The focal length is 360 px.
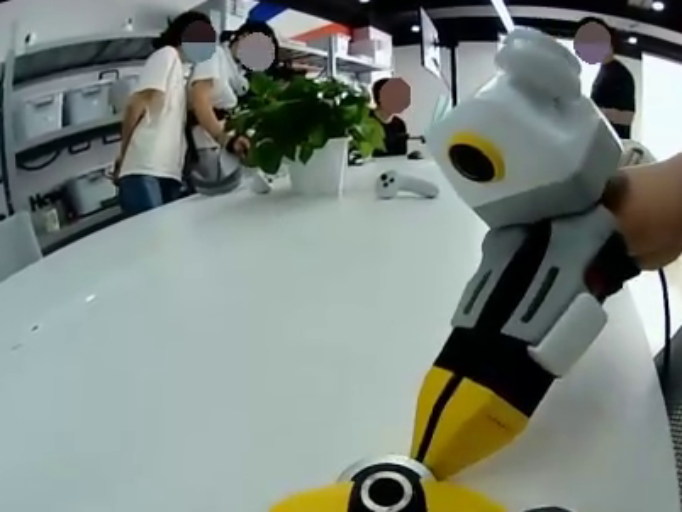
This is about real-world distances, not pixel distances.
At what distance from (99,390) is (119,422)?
51mm

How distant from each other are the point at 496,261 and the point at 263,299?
0.221 meters

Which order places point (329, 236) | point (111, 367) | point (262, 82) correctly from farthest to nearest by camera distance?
point (262, 82)
point (329, 236)
point (111, 367)

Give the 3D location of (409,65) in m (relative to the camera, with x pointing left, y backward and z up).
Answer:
(-0.965, -5.193, 3.158)

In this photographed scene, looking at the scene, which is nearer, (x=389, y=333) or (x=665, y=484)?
(x=665, y=484)

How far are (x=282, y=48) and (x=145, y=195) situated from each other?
7.949 ft

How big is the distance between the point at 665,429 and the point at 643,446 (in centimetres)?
2.5

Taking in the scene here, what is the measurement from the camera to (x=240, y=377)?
0.215m

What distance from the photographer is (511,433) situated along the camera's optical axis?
11.6 centimetres

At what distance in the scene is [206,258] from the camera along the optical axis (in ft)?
1.504

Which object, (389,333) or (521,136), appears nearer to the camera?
(521,136)

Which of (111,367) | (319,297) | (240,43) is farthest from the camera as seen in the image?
(240,43)

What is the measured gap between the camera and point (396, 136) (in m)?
1.848

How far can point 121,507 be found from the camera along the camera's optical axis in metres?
0.119

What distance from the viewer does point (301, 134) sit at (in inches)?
29.36

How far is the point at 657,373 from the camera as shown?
16.2cm

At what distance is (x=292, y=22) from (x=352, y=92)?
3.781 meters

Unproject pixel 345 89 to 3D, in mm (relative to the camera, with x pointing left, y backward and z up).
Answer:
(3, -753, 381)

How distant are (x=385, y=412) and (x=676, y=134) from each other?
19.799 feet

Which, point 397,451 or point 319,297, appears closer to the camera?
point 397,451

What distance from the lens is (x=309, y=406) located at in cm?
18.5

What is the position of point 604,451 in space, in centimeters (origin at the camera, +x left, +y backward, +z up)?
(-12.8, -12.0, -9.2)

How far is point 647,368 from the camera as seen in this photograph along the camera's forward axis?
0.168m
